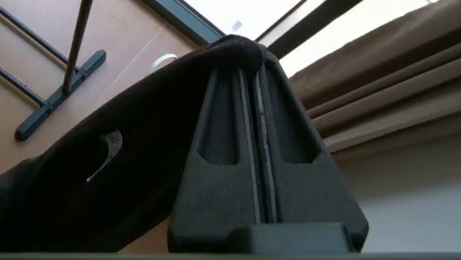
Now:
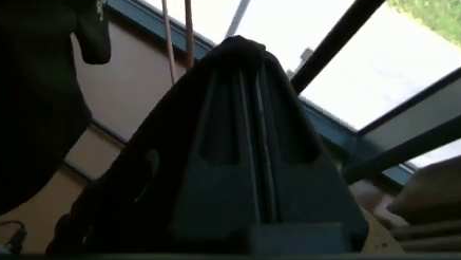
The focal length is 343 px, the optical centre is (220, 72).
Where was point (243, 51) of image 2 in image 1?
on the gripper
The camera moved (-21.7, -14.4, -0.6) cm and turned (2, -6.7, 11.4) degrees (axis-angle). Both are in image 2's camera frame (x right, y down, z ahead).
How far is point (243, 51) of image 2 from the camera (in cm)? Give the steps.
Same point in image 1: it moves with the camera, so can't triangulate
Depth by eye ≈ 10.5 cm
